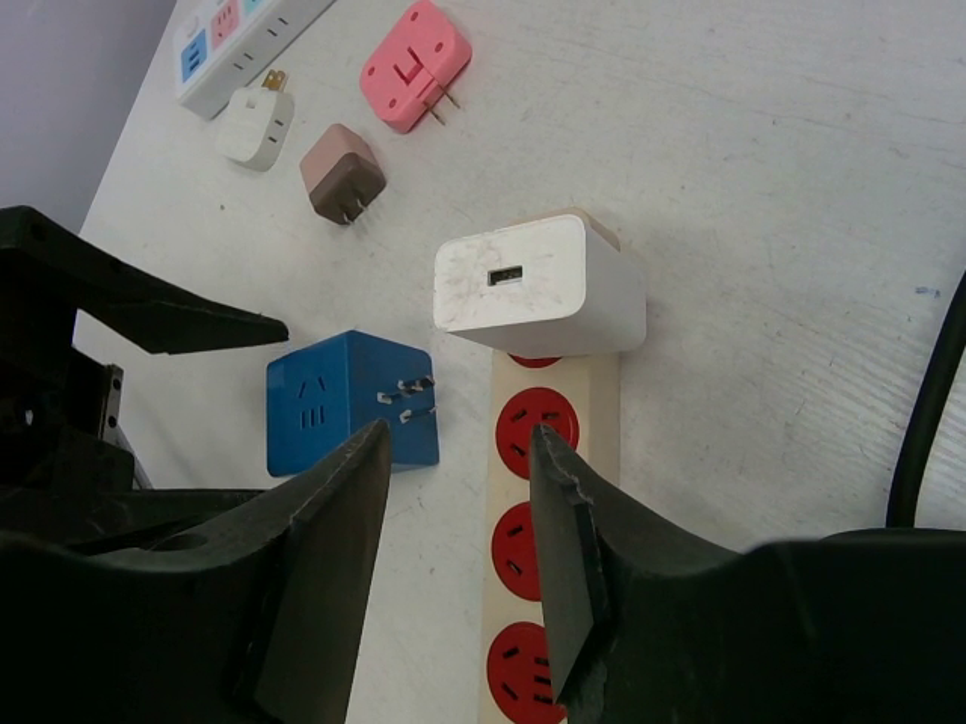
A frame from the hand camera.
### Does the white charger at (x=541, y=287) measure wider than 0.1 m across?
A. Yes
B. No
B

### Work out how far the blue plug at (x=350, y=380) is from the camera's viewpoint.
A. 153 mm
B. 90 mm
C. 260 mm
C

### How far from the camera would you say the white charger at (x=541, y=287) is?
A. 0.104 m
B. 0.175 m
B

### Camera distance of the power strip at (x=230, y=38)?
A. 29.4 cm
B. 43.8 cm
B

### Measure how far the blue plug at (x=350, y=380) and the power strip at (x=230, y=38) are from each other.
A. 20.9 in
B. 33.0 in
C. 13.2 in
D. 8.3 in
C

